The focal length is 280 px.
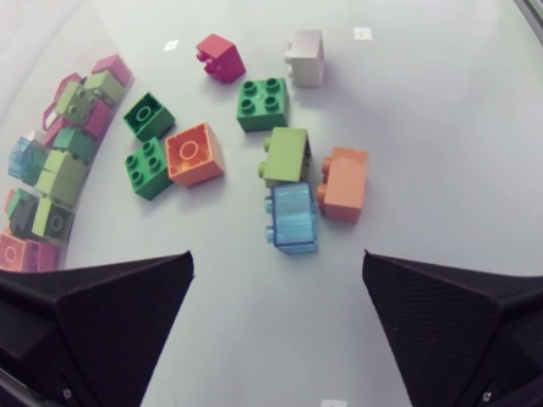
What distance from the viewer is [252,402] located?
0.447 ft

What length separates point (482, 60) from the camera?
0.166 m

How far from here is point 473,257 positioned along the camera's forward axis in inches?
5.22

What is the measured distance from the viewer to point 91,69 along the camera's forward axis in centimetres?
18.5

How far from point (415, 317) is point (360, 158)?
3.38 inches

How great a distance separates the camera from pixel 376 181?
161 mm

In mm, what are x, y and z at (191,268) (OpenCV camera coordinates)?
(-33, 27, 109)

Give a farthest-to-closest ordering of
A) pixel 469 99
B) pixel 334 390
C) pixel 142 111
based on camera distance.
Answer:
pixel 142 111 → pixel 469 99 → pixel 334 390

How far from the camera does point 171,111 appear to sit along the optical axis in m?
0.215

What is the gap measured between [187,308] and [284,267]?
0.068 m

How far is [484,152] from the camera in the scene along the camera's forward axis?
14.7cm

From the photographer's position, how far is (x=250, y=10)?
24.1cm

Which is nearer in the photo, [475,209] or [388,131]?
[475,209]

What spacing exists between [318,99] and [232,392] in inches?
8.07

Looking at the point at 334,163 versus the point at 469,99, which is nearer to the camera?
the point at 334,163

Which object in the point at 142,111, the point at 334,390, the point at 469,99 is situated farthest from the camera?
the point at 142,111

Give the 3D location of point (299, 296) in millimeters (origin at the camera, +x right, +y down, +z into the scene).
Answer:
(15, 53, 151)

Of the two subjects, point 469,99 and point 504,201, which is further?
point 469,99

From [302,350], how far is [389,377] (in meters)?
0.054

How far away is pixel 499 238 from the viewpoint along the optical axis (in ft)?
0.428

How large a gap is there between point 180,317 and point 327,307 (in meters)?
0.092

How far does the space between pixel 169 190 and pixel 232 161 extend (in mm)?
52

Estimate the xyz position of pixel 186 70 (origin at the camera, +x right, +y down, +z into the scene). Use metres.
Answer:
(-0.080, -0.123, 0.229)
